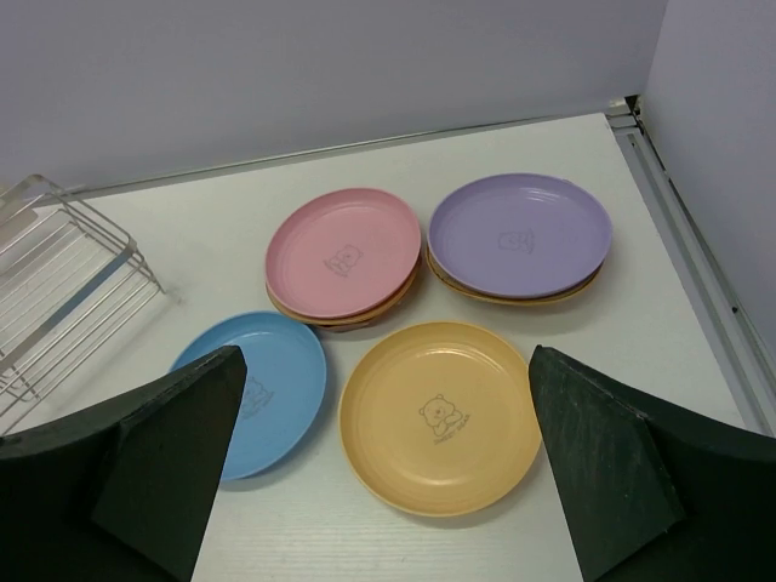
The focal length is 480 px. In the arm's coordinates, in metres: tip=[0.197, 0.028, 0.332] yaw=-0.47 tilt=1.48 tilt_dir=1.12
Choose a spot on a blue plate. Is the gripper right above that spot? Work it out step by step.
Blue plate: pixel (284, 357)
Where the gripper would land: (464, 532)
Gap right in the image ≈ -0.189 m
Gap up in the image ≈ 0.188 m
Image right, in the arm's axes = (cos(yaw), sin(yaw)) = (cos(-0.47), sin(-0.47)) = (0.892, -0.453)
Image up, in the arm's axes = (-sin(yaw), cos(yaw)) = (0.453, 0.892)
Move = gap right · image right + gap up · image up = -0.189 · (0.892, -0.453) + 0.188 · (0.453, 0.892) = (-0.083, 0.253) m
New position = tip + move = (0.197, 0.028) + (-0.083, 0.253) = (0.114, 0.281) m
Length of the move = √((-0.083)² + 0.253²) = 0.266 m
Lined up (within 0.02 m)? 0.266 ≥ 0.02, so no
